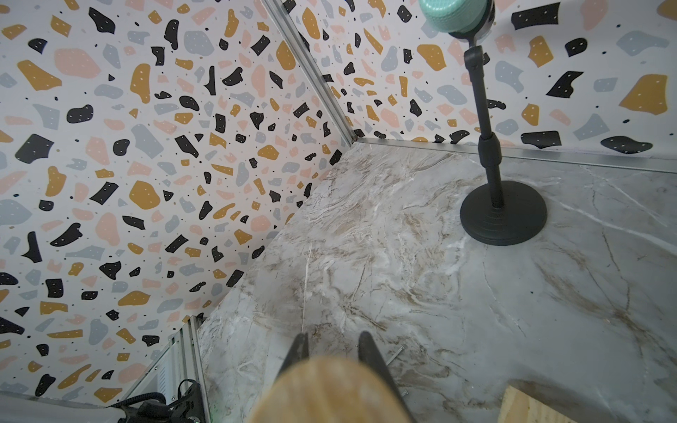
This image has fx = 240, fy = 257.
Between the spot at pixel x=368, y=402 and the spot at pixel x=604, y=360, what's closest to the camera? -> spot at pixel x=368, y=402
Can you tell how far the spot at pixel x=207, y=80 is from the camera in centimeters? A rough figure will do. Just the number. -> 59
From where this photo was taken, how far away is the spot at pixel x=246, y=213 in centimeters? A rough figure will do. Just the number. -> 72
Depth estimate for the spot at pixel x=232, y=66, please. I need it in centimeters. A rough figure will do. Just the number. -> 61
